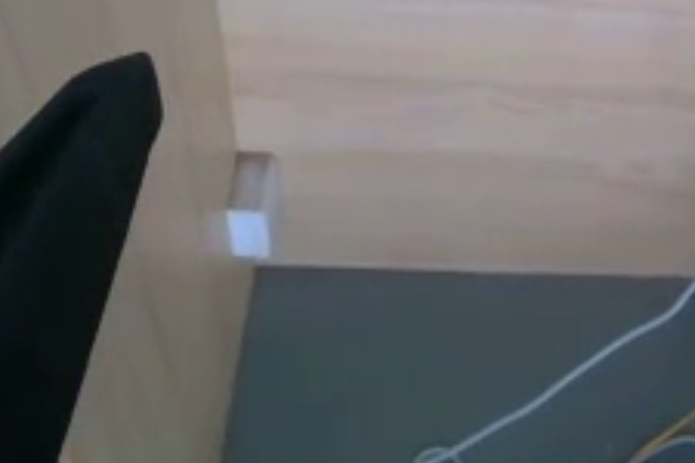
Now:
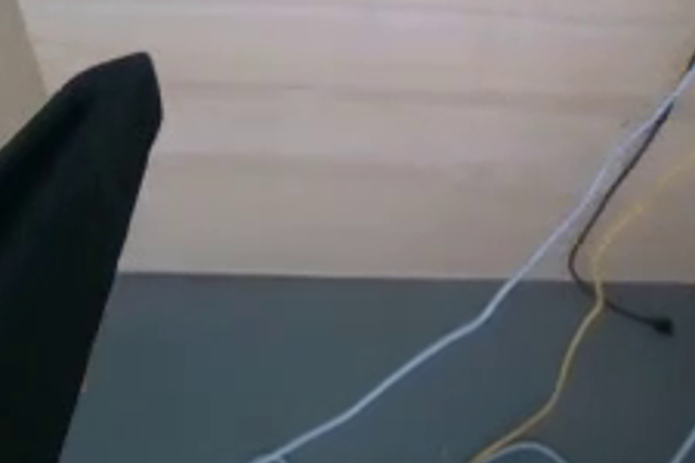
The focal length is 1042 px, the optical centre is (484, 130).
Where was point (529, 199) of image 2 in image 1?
[686, 196]
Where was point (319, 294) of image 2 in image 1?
[467, 290]
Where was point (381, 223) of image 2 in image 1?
[535, 220]
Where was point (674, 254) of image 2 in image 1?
out of view
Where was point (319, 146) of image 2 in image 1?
[488, 144]
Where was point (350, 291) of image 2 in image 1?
[497, 287]
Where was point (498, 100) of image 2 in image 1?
[673, 98]
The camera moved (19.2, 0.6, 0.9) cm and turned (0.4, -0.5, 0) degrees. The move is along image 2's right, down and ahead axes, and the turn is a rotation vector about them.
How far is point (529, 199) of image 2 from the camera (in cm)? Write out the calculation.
Same point in image 1: (686, 196)
Lens distortion: small
With the camera's turn undone = (686, 196) rotated by (-0.4, 0.5, 0) degrees = (696, 203)
Shift in x = 696 − 529 = 167 px
Pixels from centre = 696 − 484 = 212 px
Depth = (focal length × move right − pixels from centre × move ahead) ÷ shift = (1042 × 19.2 − 212 × 0.9) ÷ 167 = (20006.4 − 190.8) ÷ 167 = 19815.6 ÷ 167 = 118.7 cm
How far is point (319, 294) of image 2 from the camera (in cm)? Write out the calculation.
Same point in image 1: (467, 290)
Lens distortion: small
With the camera's turn undone = (467, 290) rotated by (-0.4, 0.5, 0) degrees = (476, 297)
Shift in x = 476 − 319 = 157 px
Pixels from centre = 476 − 484 = -8 px
Depth = (focal length × move right − pixels from centre × move ahead) ÷ shift = (1042 × 19.2 − (-8) × 0.9) ÷ 157 = (20006.4 − (-7.2)) ÷ 157 = 20013.6 ÷ 157 = 127.5 cm
